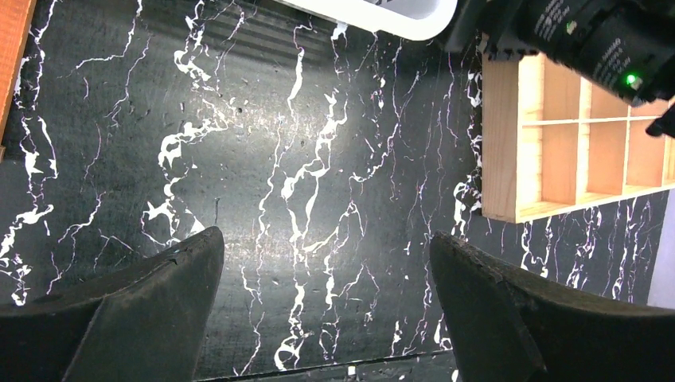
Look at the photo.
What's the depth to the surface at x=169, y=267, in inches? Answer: 3.9 inches
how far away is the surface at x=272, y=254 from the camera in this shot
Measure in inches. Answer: 12.9 inches
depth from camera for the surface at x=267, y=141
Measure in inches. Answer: 12.3 inches
